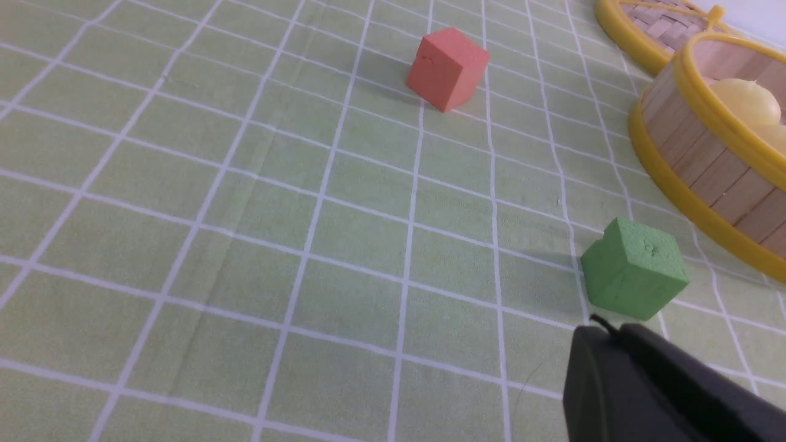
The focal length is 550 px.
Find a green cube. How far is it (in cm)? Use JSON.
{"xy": [636, 279], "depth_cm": 27.2}
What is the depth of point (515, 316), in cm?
26.5
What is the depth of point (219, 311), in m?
0.216
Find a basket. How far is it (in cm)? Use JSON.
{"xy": [694, 153], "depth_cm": 36.8}
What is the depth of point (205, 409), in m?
0.191
